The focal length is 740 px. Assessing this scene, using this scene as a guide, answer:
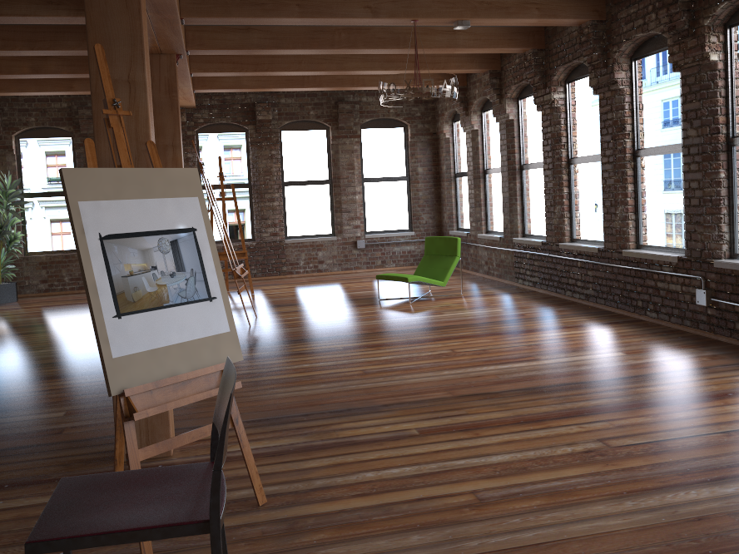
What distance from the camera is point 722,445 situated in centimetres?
385

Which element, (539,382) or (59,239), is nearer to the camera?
(539,382)

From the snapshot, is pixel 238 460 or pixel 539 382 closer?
pixel 238 460

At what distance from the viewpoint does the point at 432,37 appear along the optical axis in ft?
28.6

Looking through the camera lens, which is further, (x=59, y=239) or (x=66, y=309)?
(x=59, y=239)

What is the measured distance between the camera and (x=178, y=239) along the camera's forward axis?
3391 mm

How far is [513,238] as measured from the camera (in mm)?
10571

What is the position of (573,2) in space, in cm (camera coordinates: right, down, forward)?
(213, -286, 749)

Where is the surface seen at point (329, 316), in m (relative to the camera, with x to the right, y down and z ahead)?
(-0.47, 0.46, 8.76)

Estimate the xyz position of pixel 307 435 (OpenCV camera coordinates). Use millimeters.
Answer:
(-364, 931, 4408)

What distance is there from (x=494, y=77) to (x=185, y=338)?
825cm

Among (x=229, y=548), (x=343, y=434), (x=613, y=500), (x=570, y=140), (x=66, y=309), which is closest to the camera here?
(x=229, y=548)

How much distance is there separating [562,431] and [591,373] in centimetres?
135

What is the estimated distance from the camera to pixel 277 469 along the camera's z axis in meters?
3.88

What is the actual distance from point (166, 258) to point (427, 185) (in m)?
10.9

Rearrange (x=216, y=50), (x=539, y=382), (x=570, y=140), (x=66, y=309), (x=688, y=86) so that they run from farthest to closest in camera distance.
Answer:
1. (x=66, y=309)
2. (x=570, y=140)
3. (x=216, y=50)
4. (x=688, y=86)
5. (x=539, y=382)

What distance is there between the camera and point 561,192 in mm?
9138

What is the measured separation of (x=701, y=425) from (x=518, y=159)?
6.83 metres

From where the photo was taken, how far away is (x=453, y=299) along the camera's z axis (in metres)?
9.63

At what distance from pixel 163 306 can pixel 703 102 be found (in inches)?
202

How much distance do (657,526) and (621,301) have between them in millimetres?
5153

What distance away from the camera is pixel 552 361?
19.4 feet

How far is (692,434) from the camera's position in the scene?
4.03 m
